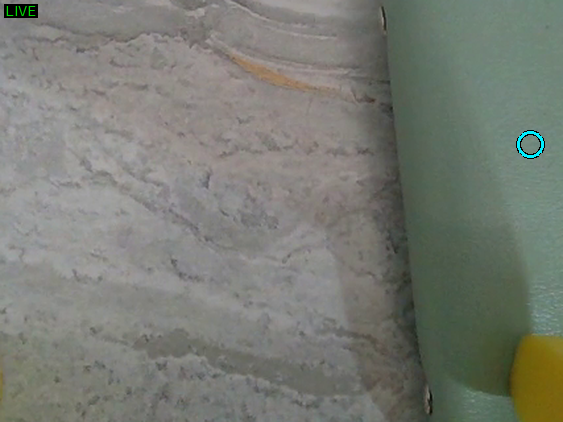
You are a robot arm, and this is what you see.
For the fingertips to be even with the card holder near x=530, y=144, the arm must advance 0.6 in.
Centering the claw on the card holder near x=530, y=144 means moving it 1.9 in right and 1.5 in up.
